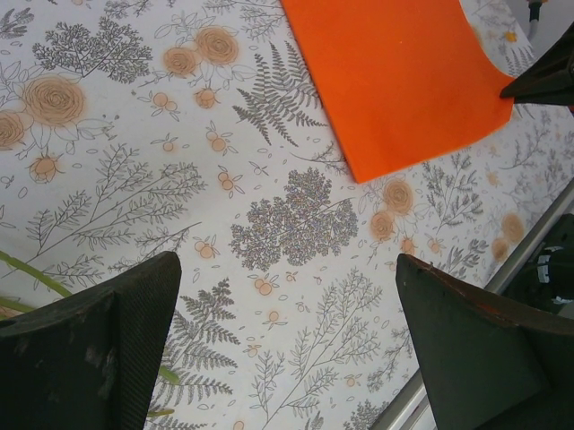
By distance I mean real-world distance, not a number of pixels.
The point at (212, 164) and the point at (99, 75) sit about 114mm from each other.
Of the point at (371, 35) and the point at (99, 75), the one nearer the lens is the point at (99, 75).
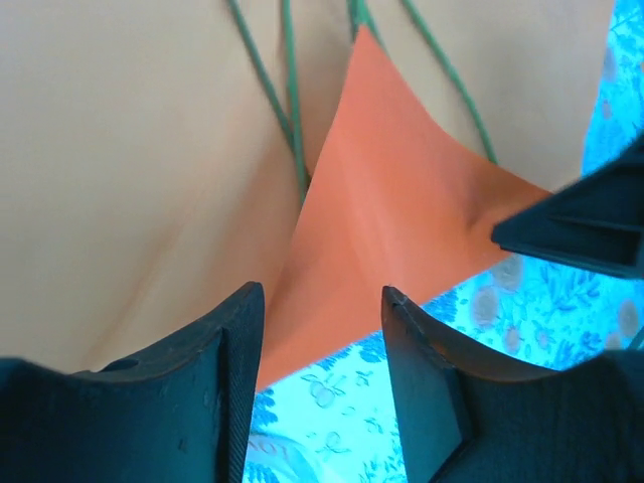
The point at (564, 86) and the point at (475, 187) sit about 178mm from each other.
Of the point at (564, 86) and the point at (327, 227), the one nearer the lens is the point at (327, 227).
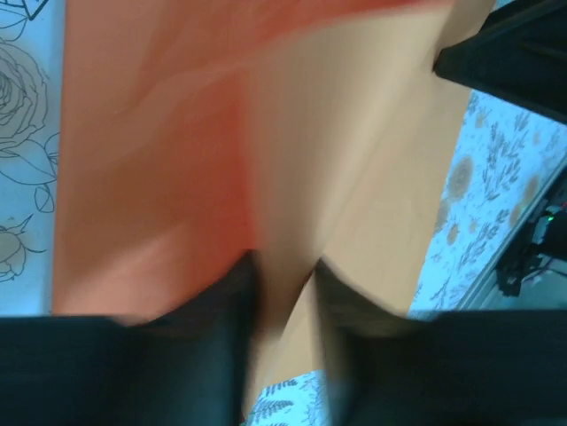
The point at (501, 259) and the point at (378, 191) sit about 285mm from each other.
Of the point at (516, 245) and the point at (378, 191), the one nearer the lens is the point at (378, 191).
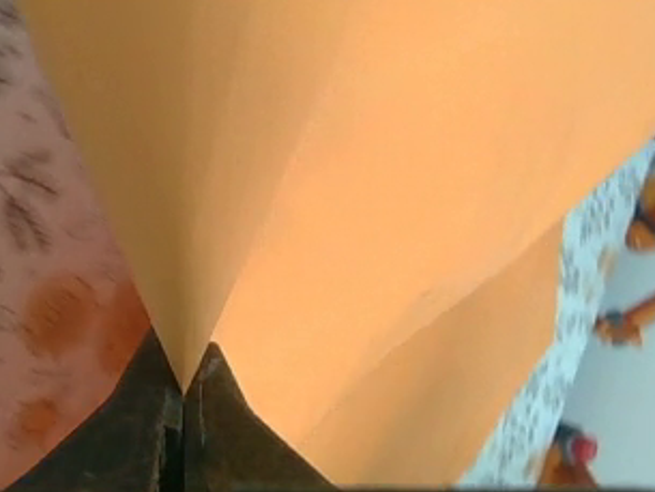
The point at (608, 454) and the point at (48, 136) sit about 762mm from each other.
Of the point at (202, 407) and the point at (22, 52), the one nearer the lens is the point at (202, 407).
